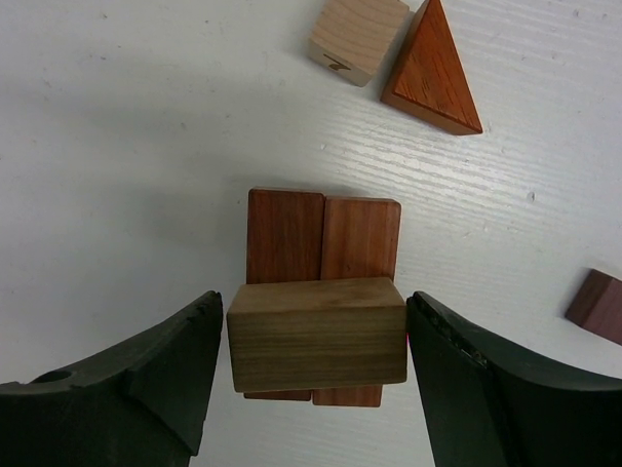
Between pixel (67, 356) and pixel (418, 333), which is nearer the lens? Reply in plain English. Pixel (418, 333) is in front.
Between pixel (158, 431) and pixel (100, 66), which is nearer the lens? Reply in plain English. Pixel (158, 431) is in front.
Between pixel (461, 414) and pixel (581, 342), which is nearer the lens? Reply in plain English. Pixel (461, 414) is in front.
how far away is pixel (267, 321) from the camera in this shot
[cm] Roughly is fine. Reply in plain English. Roughly 13 cm from the viewpoint.
